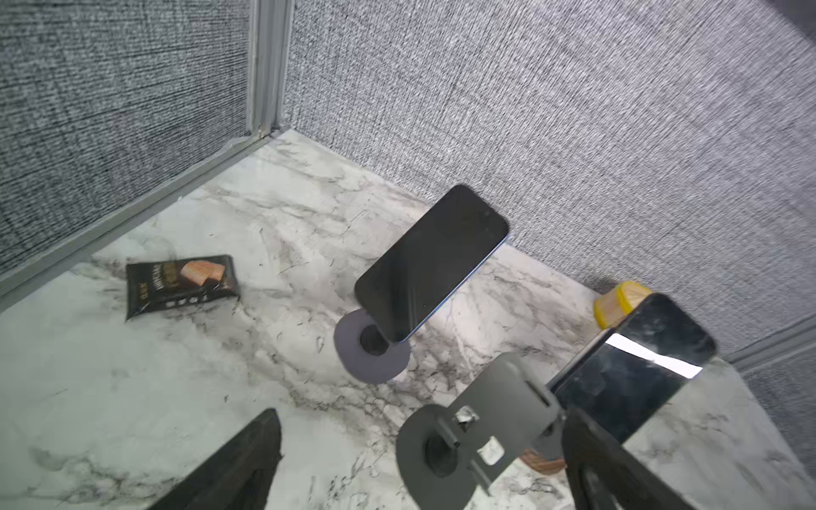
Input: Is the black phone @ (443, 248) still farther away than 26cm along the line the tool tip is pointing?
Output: No
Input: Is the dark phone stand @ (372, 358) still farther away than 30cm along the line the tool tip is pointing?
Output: No
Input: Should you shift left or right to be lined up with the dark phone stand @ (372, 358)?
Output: Left
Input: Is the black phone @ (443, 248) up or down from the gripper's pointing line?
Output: Down
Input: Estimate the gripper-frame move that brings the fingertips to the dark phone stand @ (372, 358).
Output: 4.5cm to the left, 12.9cm down, 15.6cm forward
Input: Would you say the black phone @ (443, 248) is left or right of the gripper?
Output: Right
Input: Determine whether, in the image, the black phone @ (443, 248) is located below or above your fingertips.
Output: Above
